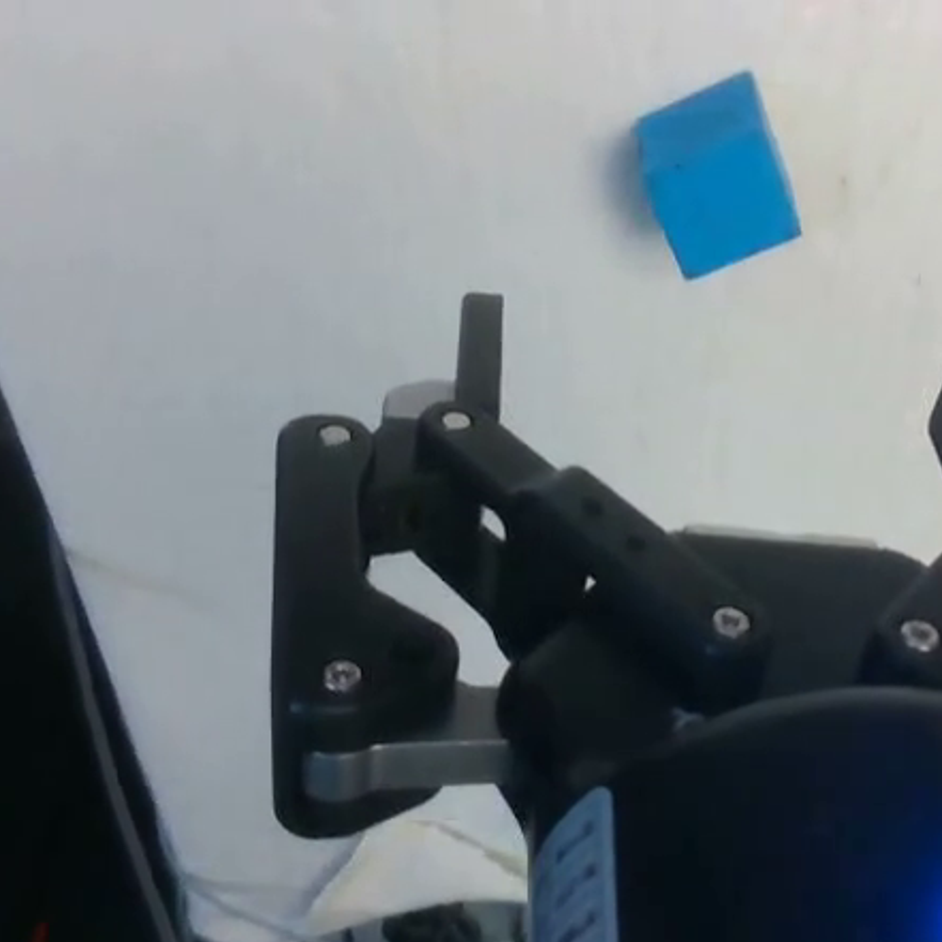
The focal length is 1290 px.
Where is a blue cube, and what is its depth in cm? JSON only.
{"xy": [716, 180], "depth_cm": 48.9}
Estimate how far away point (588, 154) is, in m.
0.538
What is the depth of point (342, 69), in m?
0.517
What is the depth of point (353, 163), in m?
0.543
